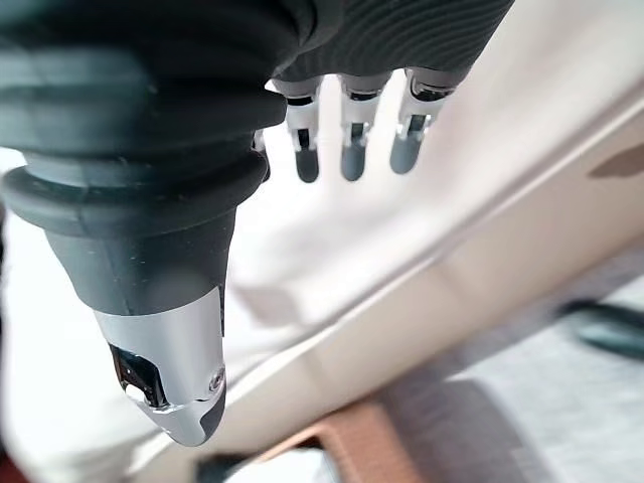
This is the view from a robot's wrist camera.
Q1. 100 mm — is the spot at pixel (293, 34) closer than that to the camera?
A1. yes

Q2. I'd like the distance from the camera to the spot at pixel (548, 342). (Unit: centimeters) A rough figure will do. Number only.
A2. 46

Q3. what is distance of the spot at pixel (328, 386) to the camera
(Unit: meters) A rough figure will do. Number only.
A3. 0.40

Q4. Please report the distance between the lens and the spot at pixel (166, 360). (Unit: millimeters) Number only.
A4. 67

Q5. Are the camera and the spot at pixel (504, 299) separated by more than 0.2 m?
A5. yes

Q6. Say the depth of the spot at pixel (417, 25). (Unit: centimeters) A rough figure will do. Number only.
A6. 8

